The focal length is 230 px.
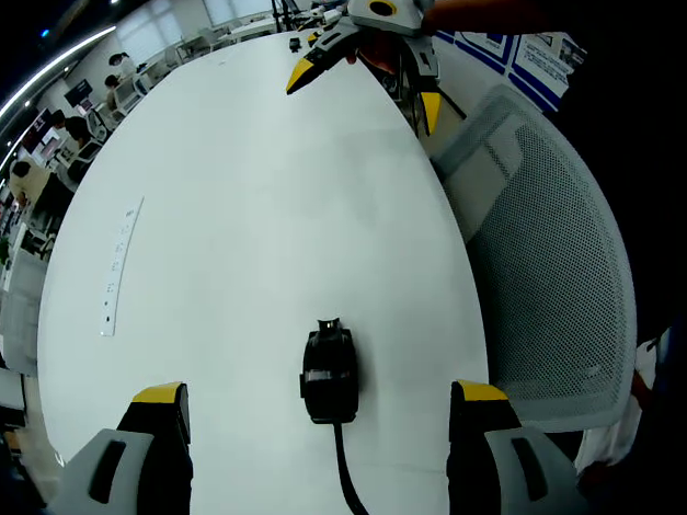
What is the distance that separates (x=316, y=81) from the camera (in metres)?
0.50

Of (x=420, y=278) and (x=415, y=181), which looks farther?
(x=415, y=181)

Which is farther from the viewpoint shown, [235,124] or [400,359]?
[235,124]

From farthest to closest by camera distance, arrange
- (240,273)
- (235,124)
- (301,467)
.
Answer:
(235,124) → (240,273) → (301,467)

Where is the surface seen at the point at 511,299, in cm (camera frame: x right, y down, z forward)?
(23.3, 5.4, 25.6)

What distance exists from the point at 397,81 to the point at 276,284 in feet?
4.86

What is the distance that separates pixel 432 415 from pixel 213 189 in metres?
0.48

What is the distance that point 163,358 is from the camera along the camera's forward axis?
0.779 ft

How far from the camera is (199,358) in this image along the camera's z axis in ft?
0.79

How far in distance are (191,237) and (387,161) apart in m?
0.34

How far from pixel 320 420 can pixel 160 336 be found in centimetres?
27.0

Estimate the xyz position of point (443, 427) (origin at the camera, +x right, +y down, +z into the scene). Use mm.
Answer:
(121, 197, 200)

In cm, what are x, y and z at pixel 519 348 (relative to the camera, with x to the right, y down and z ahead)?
(23.7, 11.5, 22.4)

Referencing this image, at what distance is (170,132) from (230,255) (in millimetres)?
565

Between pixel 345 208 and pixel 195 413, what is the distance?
1.163ft

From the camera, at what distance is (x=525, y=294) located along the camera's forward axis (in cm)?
23.0

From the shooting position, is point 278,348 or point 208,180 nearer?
point 278,348

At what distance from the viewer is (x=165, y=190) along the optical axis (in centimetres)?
37.0

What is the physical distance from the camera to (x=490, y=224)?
293 mm

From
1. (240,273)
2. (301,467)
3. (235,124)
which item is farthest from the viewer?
(235,124)

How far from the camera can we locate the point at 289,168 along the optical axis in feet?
1.17

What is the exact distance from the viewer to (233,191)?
34.6 centimetres

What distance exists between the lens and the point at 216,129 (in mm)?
440
